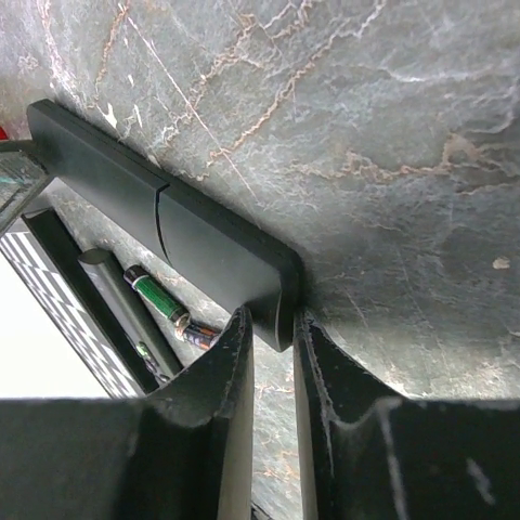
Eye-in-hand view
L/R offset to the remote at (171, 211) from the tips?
For the remote at (171, 211): 0.035 meters to the left.
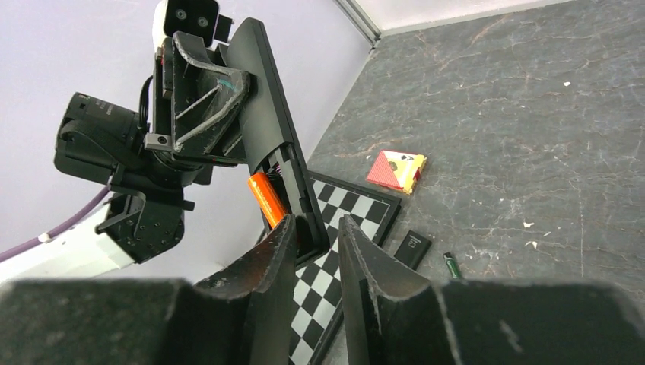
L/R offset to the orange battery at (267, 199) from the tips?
For the orange battery at (267, 199): 0.024 meters to the left.
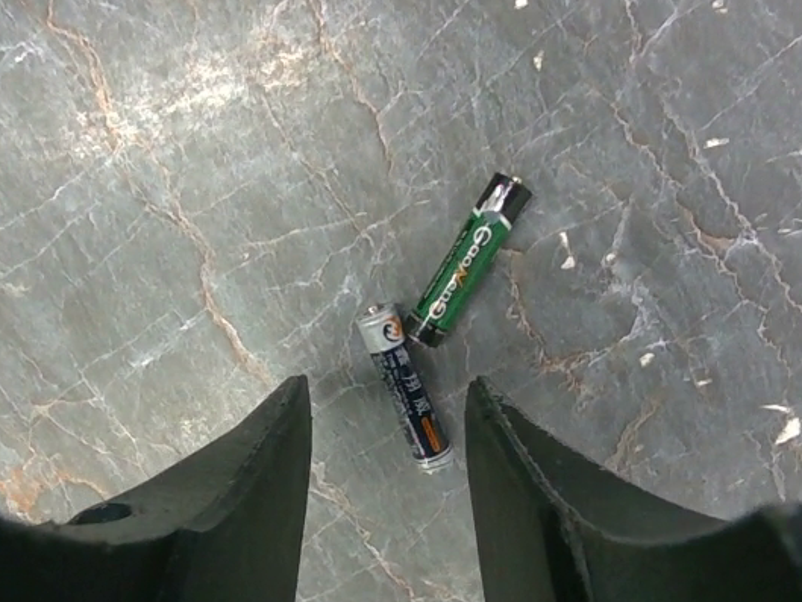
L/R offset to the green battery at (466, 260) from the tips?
For the green battery at (466, 260): 0.018 meters to the right.
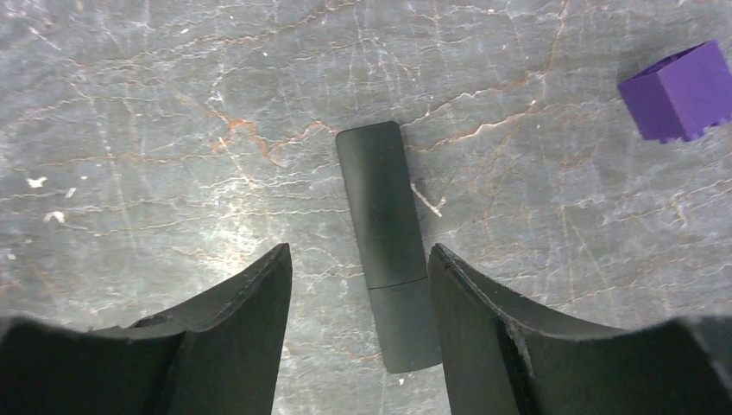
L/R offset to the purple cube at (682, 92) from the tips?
For the purple cube at (682, 92): 0.165 meters to the right.
